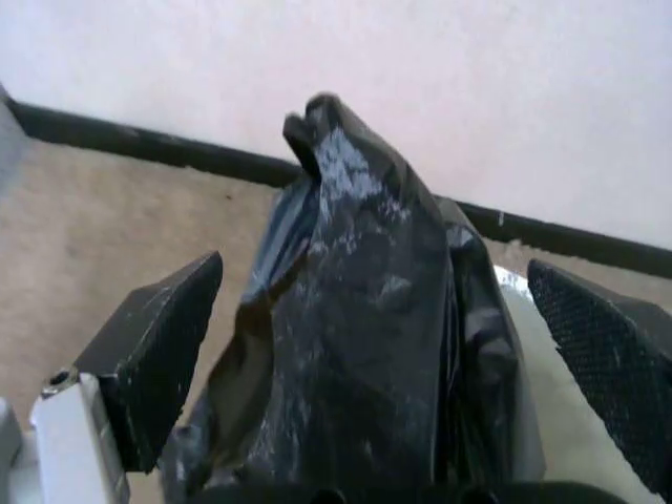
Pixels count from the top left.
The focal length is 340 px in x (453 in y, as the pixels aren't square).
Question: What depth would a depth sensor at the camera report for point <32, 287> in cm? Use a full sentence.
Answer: The z-distance from the camera to point <32, 287> is 46.7 cm.

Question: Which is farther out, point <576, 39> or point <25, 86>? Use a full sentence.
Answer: In this photo, of point <576, 39> and point <25, 86>, the more distant one is point <25, 86>.

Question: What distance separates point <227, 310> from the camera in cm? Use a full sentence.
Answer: Seen from the camera, point <227, 310> lies at a depth of 49.9 cm.

